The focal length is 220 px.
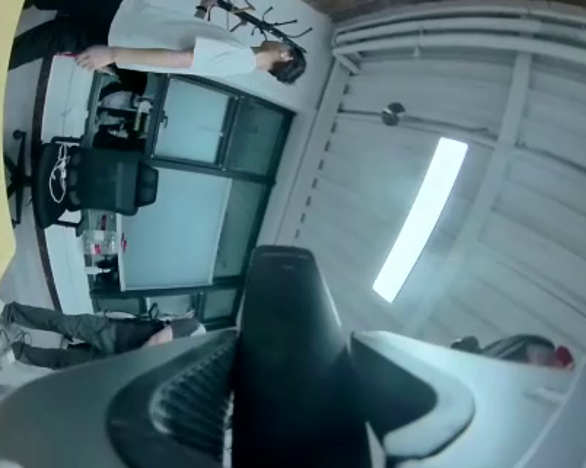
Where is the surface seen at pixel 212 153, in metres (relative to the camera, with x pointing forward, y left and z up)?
(2.317, 0.923, 0.915)

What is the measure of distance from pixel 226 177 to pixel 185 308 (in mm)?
2051

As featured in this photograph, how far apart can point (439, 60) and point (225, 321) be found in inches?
180.11

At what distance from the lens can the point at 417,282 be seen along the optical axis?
1.711 m

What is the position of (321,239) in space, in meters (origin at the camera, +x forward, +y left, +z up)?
(2.637, -0.345, -0.070)

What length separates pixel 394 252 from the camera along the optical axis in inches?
58.51

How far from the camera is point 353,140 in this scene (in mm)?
2266

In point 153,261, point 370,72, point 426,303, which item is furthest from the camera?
point 153,261

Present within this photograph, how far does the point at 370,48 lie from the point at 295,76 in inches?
51.83

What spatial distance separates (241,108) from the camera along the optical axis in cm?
218.7

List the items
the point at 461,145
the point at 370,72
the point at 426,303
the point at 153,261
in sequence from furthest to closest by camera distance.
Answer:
1. the point at 153,261
2. the point at 370,72
3. the point at 426,303
4. the point at 461,145

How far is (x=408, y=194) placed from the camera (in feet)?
5.894

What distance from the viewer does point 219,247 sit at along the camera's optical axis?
2.959 meters

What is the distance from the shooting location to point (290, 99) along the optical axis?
2.177 meters

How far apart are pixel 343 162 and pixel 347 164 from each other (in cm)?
6.9

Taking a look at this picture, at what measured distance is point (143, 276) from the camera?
2.421 m

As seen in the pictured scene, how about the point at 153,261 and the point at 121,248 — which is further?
the point at 153,261

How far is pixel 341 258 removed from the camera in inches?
93.68

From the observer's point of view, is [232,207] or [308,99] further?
[232,207]

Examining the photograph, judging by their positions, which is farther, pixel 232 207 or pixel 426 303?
pixel 232 207

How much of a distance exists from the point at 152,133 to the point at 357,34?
7.445ft

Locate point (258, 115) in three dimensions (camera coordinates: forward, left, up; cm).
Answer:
(241.5, 41.0, 142.4)

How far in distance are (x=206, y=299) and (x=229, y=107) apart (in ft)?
8.920
